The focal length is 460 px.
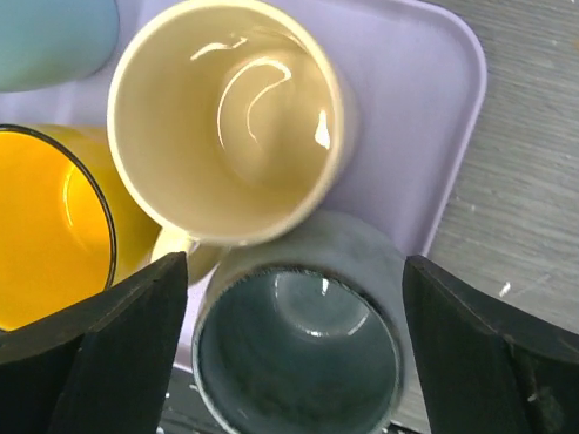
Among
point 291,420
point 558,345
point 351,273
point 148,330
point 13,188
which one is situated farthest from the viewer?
point 13,188

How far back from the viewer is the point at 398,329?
160 mm

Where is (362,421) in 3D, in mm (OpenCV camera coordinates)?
(28, 79, 177)

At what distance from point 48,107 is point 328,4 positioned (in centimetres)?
16.6

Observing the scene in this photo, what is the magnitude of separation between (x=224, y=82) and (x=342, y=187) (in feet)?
0.259

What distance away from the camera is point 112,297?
0.341 ft

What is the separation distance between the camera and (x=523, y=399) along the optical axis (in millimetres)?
69

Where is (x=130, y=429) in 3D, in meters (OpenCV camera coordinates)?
(-0.035, 0.047, 0.103)

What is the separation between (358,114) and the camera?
224 mm

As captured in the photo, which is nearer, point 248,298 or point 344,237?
point 344,237

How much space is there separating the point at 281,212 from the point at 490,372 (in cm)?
10.0

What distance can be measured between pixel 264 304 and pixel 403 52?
0.466 ft

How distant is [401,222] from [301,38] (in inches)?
4.98

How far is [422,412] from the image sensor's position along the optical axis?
25.7cm

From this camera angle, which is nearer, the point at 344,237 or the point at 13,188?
the point at 344,237

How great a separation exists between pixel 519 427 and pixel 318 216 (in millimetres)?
131

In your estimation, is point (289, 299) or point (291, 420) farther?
point (289, 299)

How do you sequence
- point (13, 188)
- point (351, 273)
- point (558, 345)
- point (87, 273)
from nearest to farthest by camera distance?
point (558, 345) → point (351, 273) → point (13, 188) → point (87, 273)

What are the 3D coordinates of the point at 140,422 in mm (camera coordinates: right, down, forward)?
(-35, 48, 109)

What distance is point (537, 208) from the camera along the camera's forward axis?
22.4cm

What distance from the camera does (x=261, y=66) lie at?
0.229 metres

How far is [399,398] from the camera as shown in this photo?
0.163 m

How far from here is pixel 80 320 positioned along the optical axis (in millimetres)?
90
